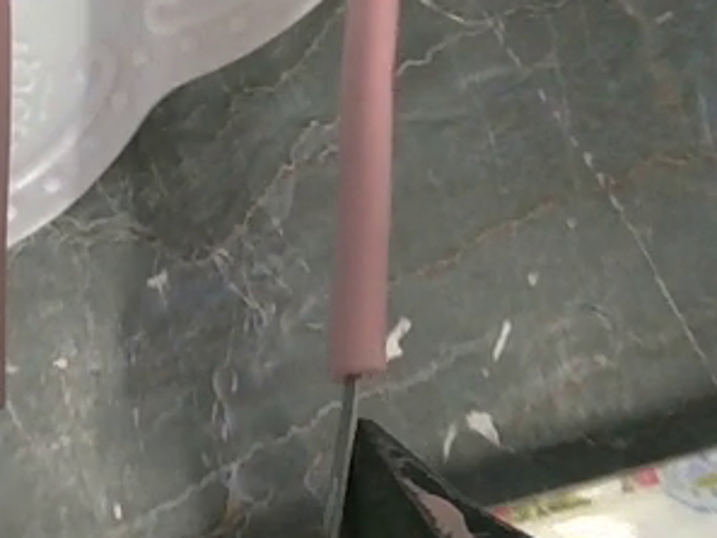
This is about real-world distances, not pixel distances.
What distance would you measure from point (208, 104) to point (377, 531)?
0.361 ft

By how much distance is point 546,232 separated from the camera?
0.690ft

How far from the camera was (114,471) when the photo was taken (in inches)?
8.19

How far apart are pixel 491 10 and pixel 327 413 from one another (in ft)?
0.274

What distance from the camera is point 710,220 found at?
0.696 feet

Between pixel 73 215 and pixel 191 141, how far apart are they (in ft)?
0.092

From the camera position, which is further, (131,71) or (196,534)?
(196,534)

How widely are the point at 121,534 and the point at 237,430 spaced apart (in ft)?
0.107

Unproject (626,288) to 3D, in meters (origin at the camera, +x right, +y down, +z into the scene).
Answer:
(0.050, 0.004, 0.212)

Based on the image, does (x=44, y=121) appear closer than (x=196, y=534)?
Yes

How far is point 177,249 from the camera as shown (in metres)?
0.205

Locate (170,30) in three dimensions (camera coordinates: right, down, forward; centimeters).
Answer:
(-3.4, -4.3, 18.8)

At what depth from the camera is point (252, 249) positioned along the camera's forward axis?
0.677ft

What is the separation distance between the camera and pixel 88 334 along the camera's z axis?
205 mm

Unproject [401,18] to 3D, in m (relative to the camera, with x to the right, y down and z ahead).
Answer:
(0.007, -0.048, 0.206)

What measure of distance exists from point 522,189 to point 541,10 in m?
0.033

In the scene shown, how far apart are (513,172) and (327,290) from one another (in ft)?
0.137

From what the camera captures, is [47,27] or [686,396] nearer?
[47,27]

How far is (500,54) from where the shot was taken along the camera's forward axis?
8.15 inches

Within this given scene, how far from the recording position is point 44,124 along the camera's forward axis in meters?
0.186

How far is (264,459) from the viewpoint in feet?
0.689
